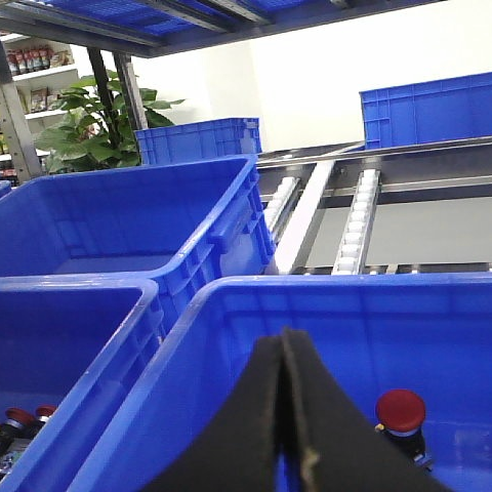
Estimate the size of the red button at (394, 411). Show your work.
Real size ≈ 3.7 cm
Edges: (376, 411), (424, 411)
Size in the image = 424 - 376 = 48 px
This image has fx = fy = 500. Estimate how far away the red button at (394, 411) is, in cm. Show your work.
Depth = focal length * real size / size in the image = 500 * 3.7 / 48 = 38.5 cm
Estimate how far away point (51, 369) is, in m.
0.586
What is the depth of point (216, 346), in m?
0.456
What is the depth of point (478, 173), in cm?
101.6
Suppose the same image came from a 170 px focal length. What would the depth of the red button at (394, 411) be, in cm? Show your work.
Depth = focal length * real size / size in the image = 170 * 3.7 / 48 = 13.1 cm
